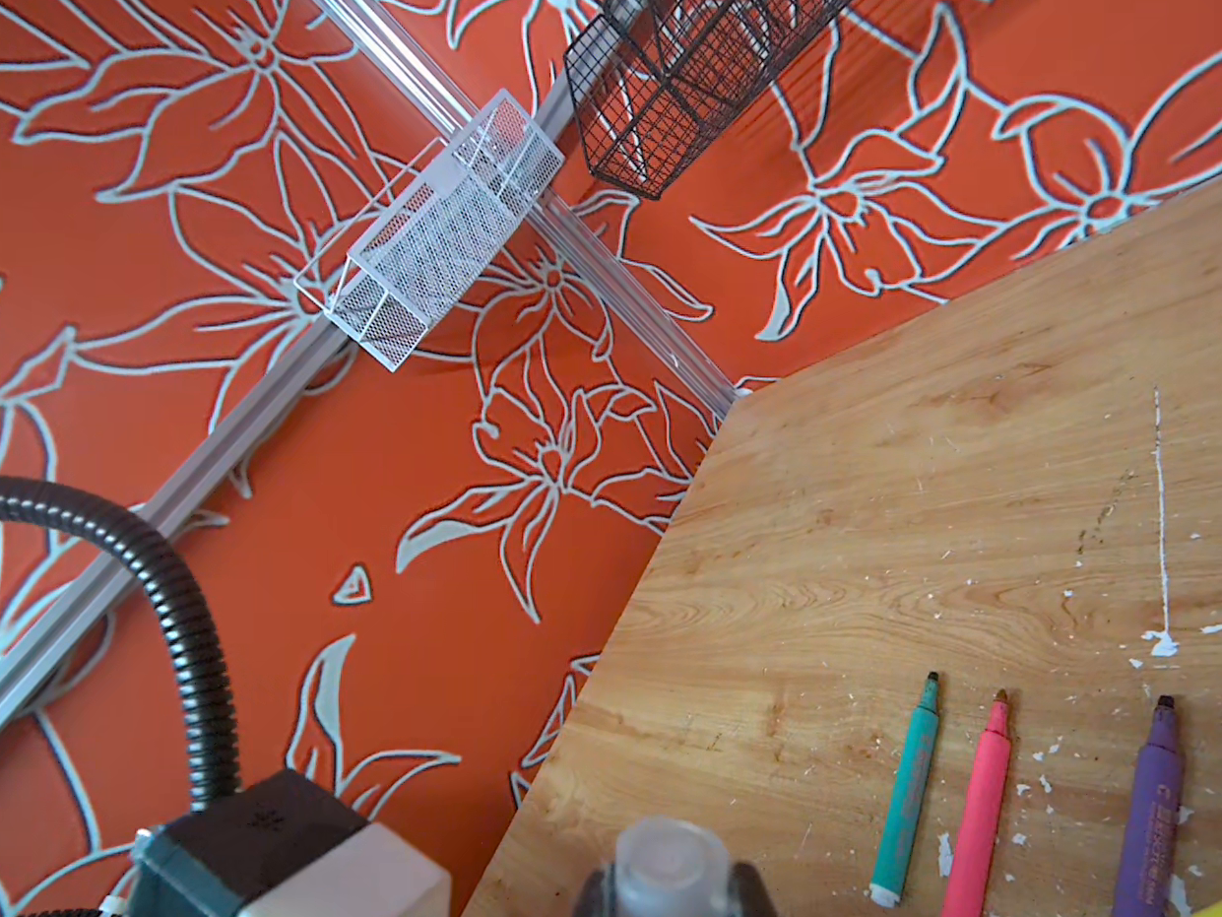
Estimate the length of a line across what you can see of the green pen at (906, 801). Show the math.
True span ≈ 12.2 cm
Opposite edges: (881, 906), (938, 674)
Apparent span = √((938 - 881)² + (906 - 674)²) = 239 px
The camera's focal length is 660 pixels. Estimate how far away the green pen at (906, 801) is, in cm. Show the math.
Depth = focal length × true span / apparent span = 660 × 12.2 / 239 = 33.7 cm
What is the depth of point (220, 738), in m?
0.150
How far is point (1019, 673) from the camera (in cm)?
35.9
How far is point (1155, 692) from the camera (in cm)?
30.3
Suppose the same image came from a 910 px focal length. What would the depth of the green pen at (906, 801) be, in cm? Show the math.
Depth = focal length × true span / apparent span = 910 × 12.2 / 239 = 46.5 cm
